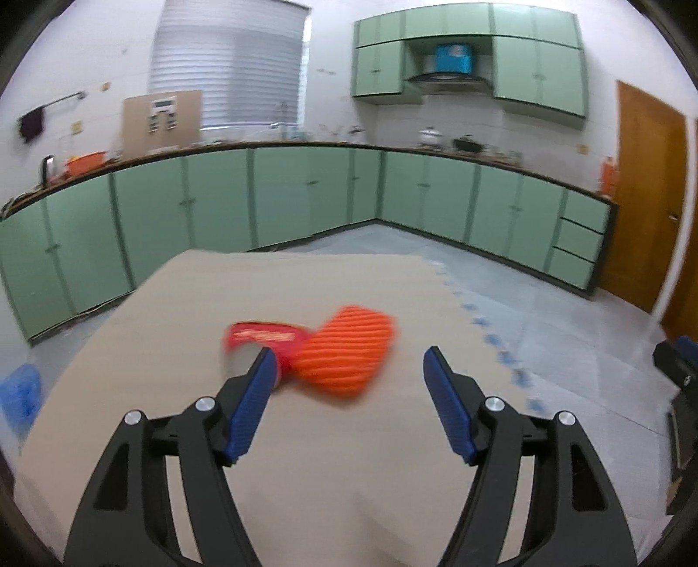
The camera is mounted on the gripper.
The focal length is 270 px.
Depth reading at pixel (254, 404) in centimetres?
around 8.8 cm
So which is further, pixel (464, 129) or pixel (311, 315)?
pixel (464, 129)
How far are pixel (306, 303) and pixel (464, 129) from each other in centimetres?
around 265.9 cm
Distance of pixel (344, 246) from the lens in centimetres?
around 202.3 cm
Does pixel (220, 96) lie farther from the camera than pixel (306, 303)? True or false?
true
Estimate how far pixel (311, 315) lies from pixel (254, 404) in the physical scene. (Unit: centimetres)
around 25.1 cm
